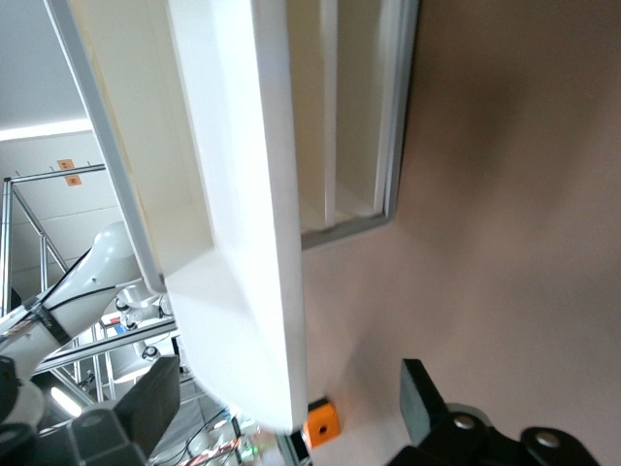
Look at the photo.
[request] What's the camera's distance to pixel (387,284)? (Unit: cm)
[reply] approximately 51.9cm
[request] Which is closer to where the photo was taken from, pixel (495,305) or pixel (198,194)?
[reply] pixel (495,305)
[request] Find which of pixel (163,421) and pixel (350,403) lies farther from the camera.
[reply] pixel (350,403)
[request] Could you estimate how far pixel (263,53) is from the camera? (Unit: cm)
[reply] approximately 19.0cm
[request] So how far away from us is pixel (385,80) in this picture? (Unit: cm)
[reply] approximately 37.8cm
